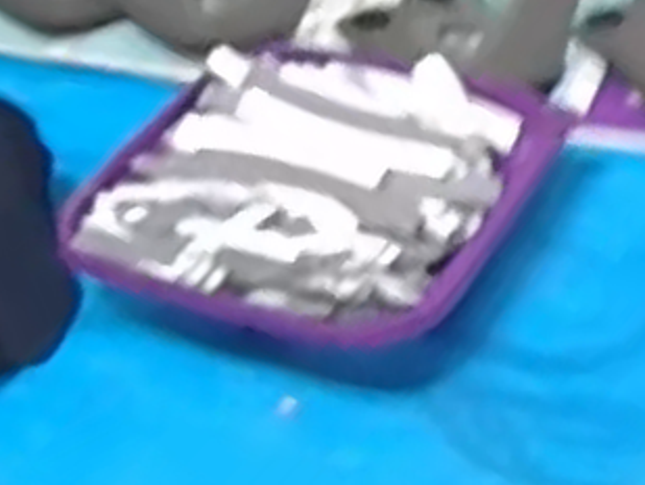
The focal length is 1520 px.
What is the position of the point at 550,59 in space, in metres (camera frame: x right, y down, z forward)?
(0.117, -0.094, 0.782)

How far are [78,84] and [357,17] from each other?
152 millimetres

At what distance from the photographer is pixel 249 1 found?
84.5 cm

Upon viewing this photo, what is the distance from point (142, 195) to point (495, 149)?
15.8 cm

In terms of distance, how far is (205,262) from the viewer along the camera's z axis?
616 mm

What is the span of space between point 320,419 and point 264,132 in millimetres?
160

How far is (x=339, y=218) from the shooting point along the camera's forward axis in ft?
2.137

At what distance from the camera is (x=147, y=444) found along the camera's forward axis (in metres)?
0.591

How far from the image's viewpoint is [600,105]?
0.752 metres

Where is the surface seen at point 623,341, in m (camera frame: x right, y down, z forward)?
(0.122, 0.040, 0.612)

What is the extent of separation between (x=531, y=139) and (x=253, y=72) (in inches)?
5.28

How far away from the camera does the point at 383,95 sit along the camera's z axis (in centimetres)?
70.5

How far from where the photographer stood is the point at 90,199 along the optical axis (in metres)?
0.661

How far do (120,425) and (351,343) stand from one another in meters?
0.097

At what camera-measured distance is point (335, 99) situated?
0.699 m

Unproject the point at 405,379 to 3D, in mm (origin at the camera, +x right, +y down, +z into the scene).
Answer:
(33, 54, 600)

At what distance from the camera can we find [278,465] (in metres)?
0.576
